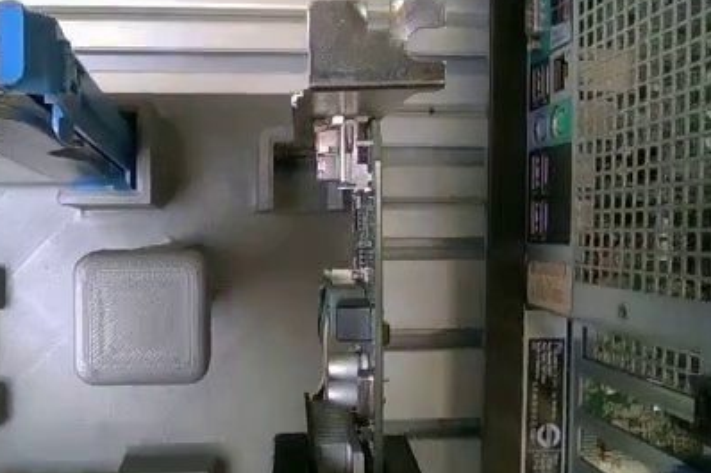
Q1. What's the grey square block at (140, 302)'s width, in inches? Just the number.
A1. 1.1

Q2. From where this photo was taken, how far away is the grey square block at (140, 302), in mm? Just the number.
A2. 151

